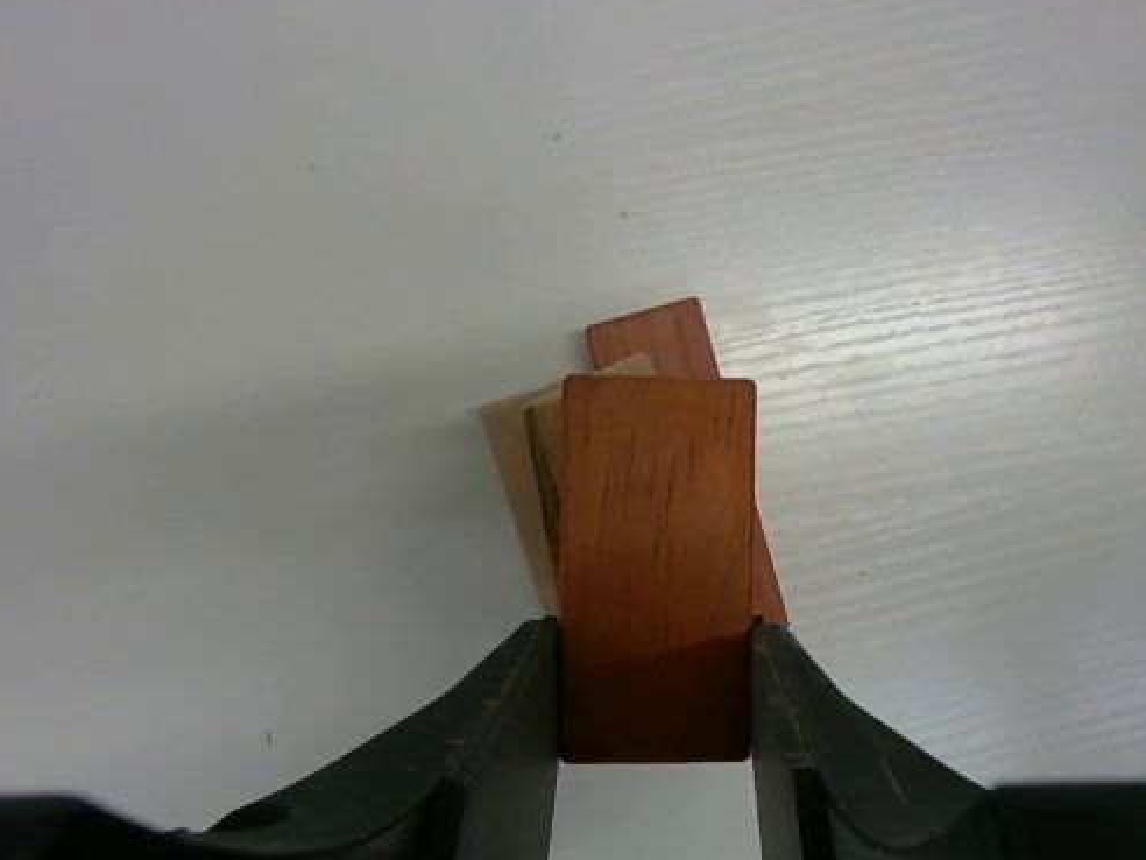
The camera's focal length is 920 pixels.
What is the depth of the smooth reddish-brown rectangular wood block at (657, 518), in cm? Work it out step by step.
True span ≈ 5.9 cm
Opposite edges: (652, 760), (660, 378)
Span in the image = sqrt((660 - 652)^2 + (760 - 378)^2) = 382 px
Distance = focal length * true span / span in the image = 920 * 5.9 / 382 = 14.2 cm
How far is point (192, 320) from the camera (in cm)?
23.4
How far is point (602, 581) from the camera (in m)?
0.139
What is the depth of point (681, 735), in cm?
14.2
